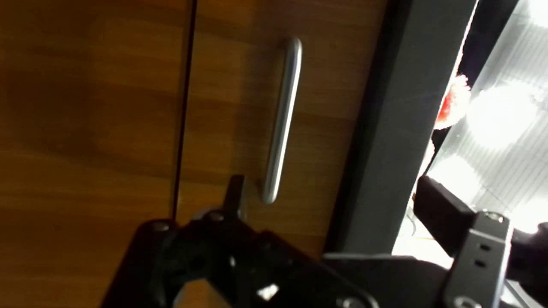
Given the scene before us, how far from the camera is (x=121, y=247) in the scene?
0.226m

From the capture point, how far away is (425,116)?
7.85 inches

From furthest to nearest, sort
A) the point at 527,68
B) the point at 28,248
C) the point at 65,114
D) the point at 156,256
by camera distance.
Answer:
the point at 527,68, the point at 28,248, the point at 65,114, the point at 156,256

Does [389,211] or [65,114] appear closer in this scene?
[65,114]

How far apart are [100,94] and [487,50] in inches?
254.12

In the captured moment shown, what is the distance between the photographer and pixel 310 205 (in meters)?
0.233

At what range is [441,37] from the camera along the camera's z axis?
186mm

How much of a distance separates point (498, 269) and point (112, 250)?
0.229 m

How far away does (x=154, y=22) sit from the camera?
0.178 meters

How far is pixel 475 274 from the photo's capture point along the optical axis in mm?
80

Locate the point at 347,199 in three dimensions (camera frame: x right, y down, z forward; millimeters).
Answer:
(52, 33, 222)

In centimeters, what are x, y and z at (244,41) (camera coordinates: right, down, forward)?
(-1.8, -6.8, 18.9)

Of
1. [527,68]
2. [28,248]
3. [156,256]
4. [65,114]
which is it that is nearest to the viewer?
[156,256]

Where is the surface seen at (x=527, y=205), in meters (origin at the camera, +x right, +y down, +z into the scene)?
(3.739, 0.767, 4.645)

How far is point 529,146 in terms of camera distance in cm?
471.6

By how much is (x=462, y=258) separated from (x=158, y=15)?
0.599 feet

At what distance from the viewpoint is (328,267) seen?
0.082 metres

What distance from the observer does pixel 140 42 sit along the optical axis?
0.590 ft

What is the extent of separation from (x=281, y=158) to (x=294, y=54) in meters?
0.058

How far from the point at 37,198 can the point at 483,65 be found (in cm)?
648.3

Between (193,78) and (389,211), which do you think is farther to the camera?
(389,211)

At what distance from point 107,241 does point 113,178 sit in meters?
0.050

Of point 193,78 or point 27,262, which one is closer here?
point 193,78
